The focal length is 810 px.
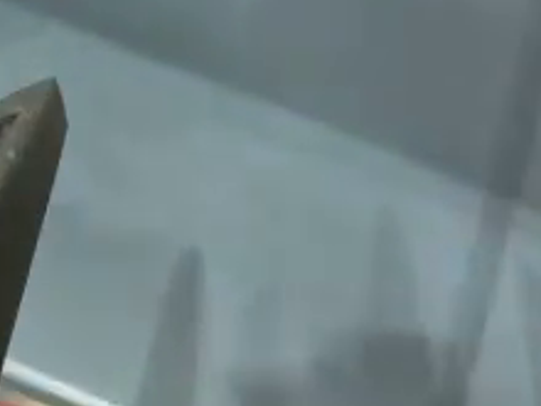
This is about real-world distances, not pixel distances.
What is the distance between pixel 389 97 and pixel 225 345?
0.120 m

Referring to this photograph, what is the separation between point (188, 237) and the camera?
26.8 centimetres

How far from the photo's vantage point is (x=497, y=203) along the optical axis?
291 millimetres

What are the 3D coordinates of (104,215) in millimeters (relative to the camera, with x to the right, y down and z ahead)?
(-54, 4, 269)

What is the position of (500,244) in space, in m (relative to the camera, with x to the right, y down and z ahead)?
(0.082, 0.015, 0.282)

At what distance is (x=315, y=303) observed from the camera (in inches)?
10.31

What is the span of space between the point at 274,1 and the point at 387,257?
0.399 feet

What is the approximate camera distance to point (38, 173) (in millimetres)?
114

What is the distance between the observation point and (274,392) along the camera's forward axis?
245mm

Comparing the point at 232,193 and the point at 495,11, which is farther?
the point at 495,11

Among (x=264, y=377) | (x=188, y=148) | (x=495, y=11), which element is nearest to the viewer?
(x=264, y=377)

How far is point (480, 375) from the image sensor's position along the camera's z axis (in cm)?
25.6

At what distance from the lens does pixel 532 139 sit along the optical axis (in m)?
0.309

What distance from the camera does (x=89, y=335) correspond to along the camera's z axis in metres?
0.247

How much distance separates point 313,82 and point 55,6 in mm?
104

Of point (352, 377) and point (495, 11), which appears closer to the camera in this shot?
point (352, 377)

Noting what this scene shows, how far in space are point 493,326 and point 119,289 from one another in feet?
0.398

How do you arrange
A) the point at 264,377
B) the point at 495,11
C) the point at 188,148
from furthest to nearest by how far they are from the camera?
the point at 495,11
the point at 188,148
the point at 264,377

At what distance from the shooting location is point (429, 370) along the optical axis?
10.01 inches

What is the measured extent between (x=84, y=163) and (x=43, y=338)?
0.204ft

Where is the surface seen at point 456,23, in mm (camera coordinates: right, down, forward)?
(80, -77, 336)

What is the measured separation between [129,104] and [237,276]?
7.8cm
